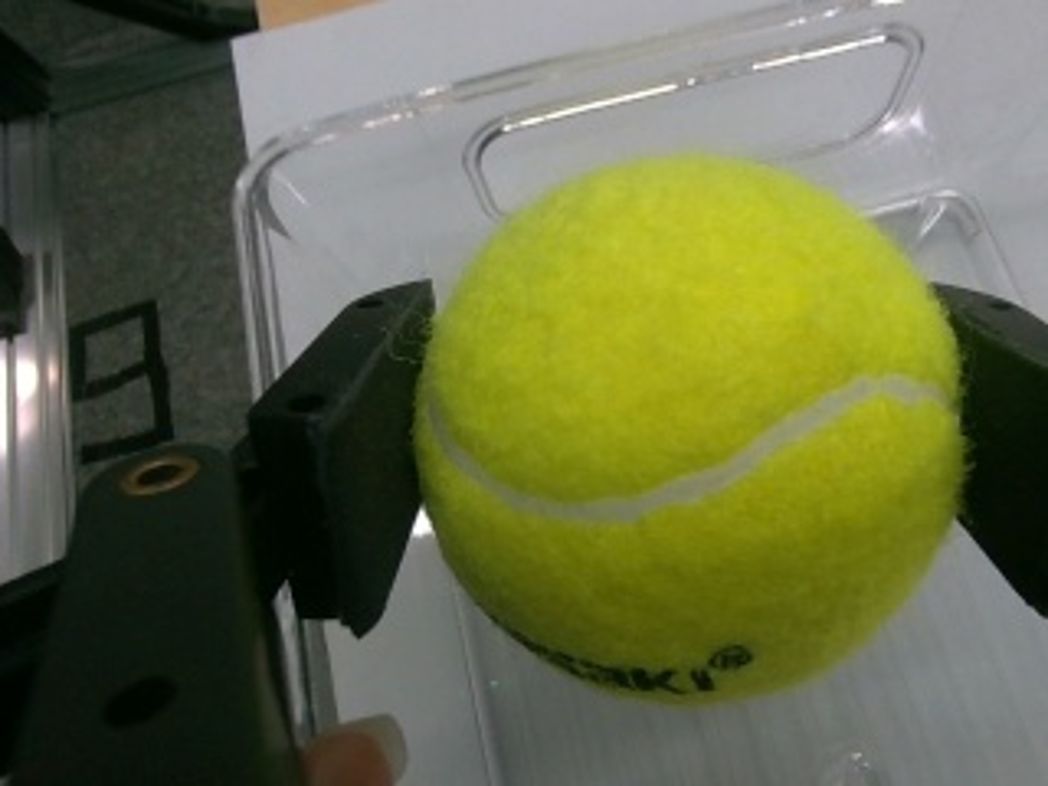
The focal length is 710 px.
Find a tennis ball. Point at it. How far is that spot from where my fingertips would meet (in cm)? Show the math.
Where the fingertips would meet: pixel (660, 362), depth ≈ 10.8 cm
Tennis ball: pixel (689, 433), depth ≈ 5.6 cm
Ahead = object depth - fingertip depth = 5.6 - 10.8 = -5.2 cm
Right of the fingertips ≈ 0.0 cm
Down from the fingertips ≈ 0.8 cm
Total distance = sqrt(ahead^2 + right^2 + down^2) = sqrt((-5.2)^2 + 0.0^2 + 0.8^2) = 5.3 cm
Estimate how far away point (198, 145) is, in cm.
106.0
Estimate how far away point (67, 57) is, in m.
1.099
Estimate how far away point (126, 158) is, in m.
1.058
